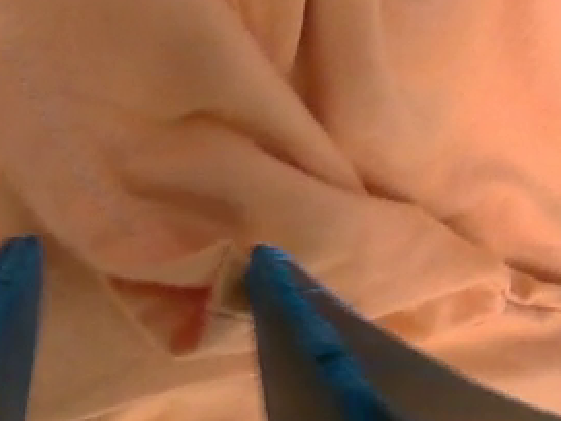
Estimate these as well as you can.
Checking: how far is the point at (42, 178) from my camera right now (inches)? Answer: 5.6 in.
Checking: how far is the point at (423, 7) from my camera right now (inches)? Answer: 6.4 in.
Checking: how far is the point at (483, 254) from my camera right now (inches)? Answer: 7.0 in.
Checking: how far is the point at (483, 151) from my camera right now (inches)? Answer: 7.1 in.
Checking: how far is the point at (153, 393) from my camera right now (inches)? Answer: 6.4 in.
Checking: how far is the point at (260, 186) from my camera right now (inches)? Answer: 6.0 in.
